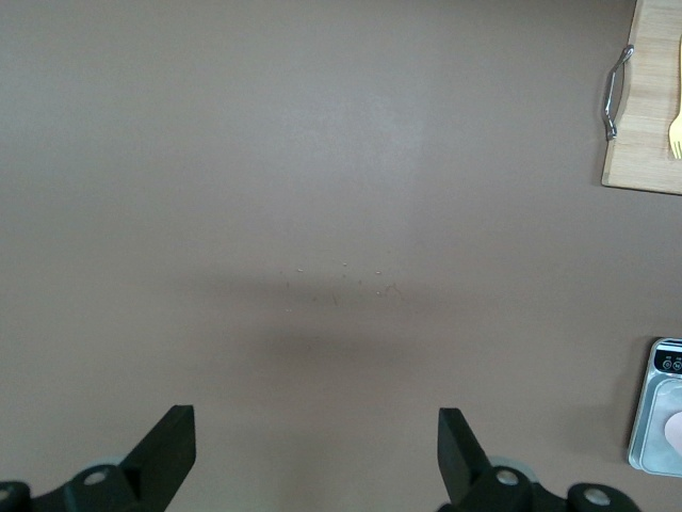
[request] Which one is more distant from the lens: the surface at column 407, row 24 or the surface at column 359, row 433?
(A) the surface at column 359, row 433 (B) the surface at column 407, row 24
[reply] A
[request] I'm wondering how far the surface at column 106, row 365 is from the surface at column 222, row 36.
(A) 196.0 cm (B) 49.3 cm (C) 390.7 cm (D) 98.3 cm
[reply] B
[request] Tell me the distance from the viewpoint to the surface at column 222, row 36.
(A) 53.8 cm (B) 79.7 cm (C) 36.3 cm (D) 118.0 cm
[reply] A
